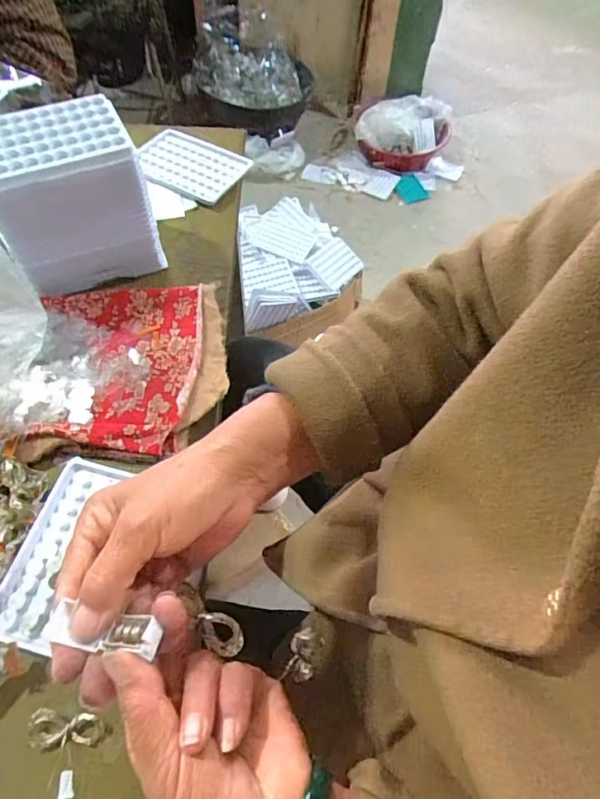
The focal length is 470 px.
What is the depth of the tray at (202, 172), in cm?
56.6
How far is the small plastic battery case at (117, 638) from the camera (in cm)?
22.8
